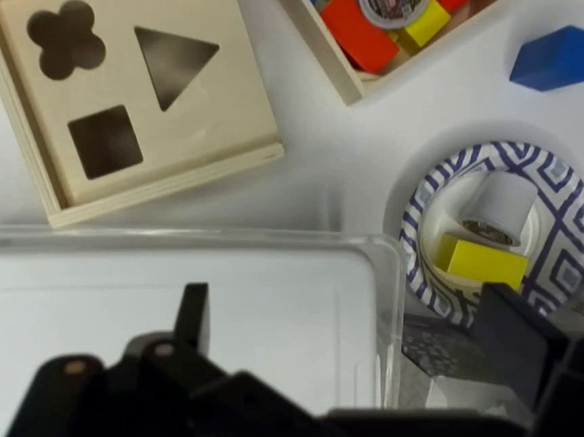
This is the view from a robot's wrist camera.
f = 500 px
Measure the width of the yellow block near 471,261 from the image.
1.1 inches.

What is the true 3D distance from the yellow block near 471,261 to the patterned paper plate near 561,242?
2.7 inches.

Where along the depth axis is the yellow block near 471,261, counting from the camera?
15.4 inches.

